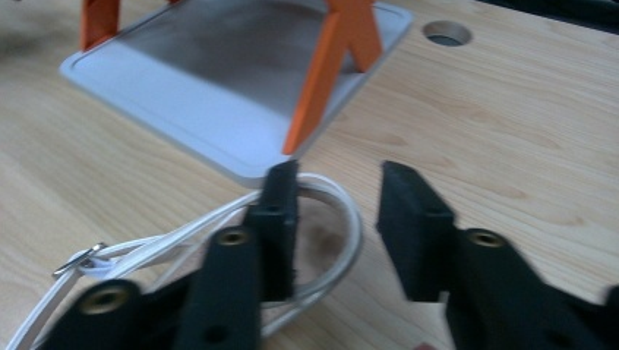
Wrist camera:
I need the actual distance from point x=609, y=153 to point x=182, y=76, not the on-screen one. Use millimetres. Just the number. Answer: 337
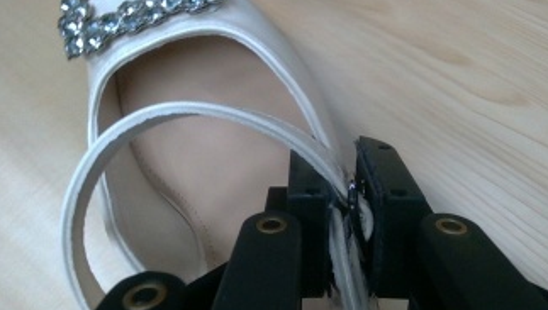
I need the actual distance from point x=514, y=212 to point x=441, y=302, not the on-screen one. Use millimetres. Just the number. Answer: 122
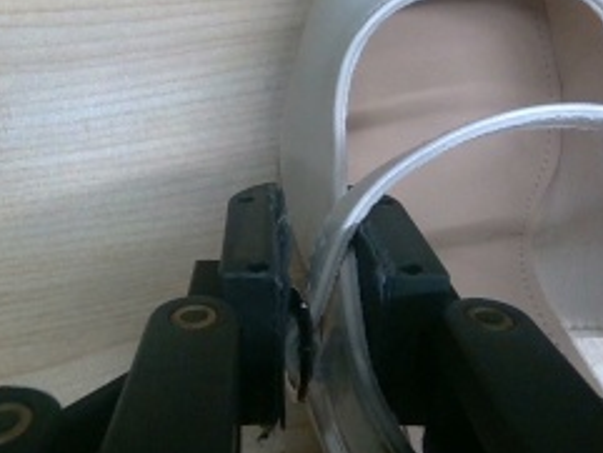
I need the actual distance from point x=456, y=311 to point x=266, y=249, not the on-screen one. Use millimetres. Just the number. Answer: 29
